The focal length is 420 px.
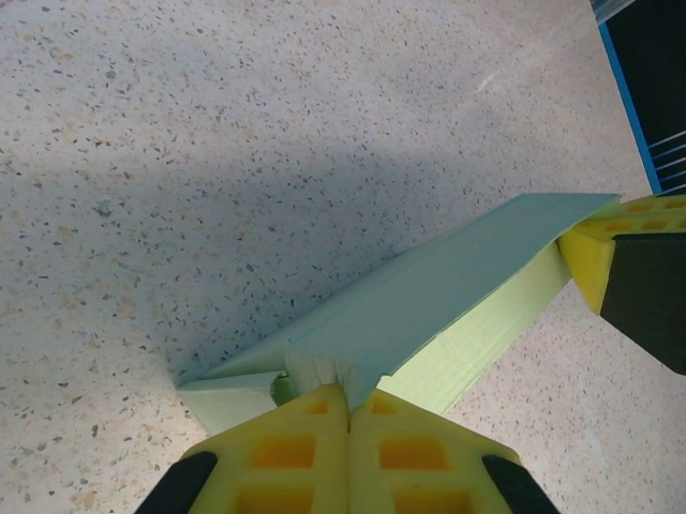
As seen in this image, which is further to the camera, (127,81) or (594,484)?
(594,484)

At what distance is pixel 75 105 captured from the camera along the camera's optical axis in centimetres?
19.3

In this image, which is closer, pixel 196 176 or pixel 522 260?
pixel 522 260

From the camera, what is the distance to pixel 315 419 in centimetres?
7.4

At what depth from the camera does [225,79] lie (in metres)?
0.242

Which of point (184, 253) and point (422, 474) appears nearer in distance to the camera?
point (422, 474)

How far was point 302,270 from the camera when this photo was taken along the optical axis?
0.771ft

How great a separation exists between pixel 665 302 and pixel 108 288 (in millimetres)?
218

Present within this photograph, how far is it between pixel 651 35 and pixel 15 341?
2.763 feet

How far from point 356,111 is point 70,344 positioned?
221mm

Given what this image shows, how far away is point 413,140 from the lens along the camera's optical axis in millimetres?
318

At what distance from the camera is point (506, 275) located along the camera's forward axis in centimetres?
12.6

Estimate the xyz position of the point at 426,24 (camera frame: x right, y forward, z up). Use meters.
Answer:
(0.075, 0.372, 0.209)

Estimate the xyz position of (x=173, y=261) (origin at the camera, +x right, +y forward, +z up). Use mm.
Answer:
(-81, 198, -3)

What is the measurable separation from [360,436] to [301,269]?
17.0 cm

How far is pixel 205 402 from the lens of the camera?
0.535ft

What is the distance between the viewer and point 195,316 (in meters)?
0.197
